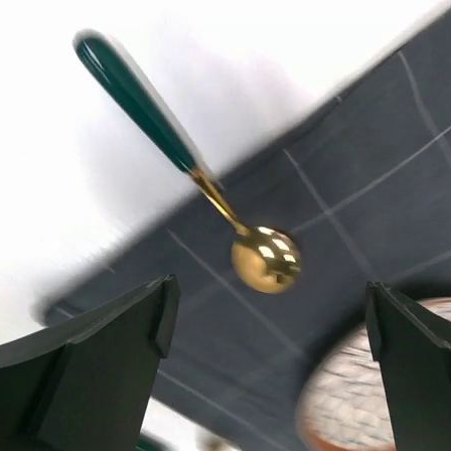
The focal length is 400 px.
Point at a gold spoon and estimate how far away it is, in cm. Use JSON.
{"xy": [266, 257], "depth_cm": 26.5}
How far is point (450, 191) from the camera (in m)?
0.282
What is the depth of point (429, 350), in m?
0.089
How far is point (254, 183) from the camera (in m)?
0.246
